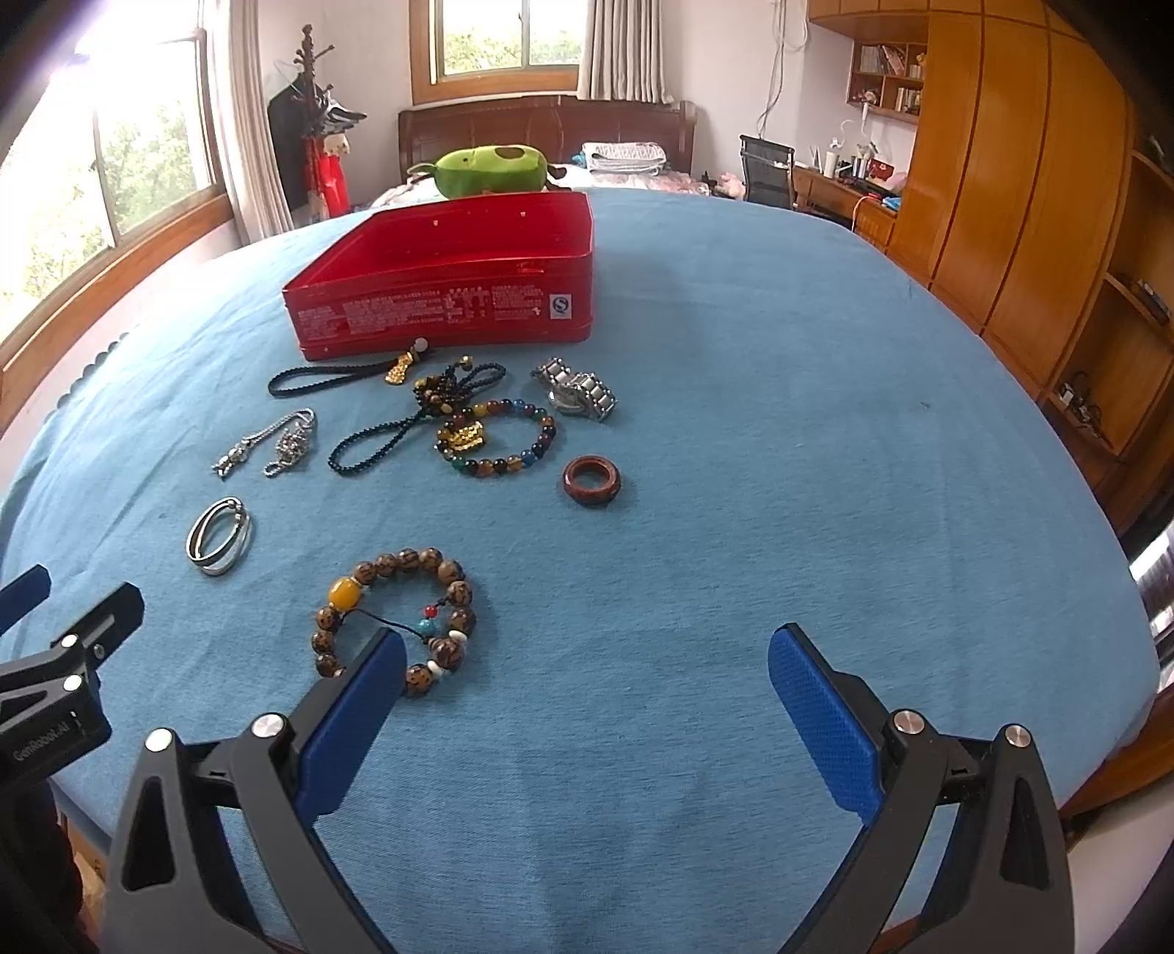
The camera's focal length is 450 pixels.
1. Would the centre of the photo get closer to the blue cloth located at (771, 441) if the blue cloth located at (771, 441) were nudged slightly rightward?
no
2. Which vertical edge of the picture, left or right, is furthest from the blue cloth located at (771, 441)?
left
